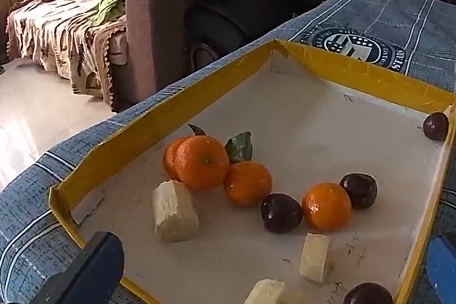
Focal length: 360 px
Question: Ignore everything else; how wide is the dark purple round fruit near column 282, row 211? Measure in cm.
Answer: 2.8 centimetres

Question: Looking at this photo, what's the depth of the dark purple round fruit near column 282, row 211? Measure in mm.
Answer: 234 millimetres

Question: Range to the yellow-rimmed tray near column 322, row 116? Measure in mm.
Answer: 359 millimetres

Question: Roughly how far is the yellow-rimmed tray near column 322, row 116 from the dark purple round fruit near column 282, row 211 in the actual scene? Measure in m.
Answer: 0.148 metres

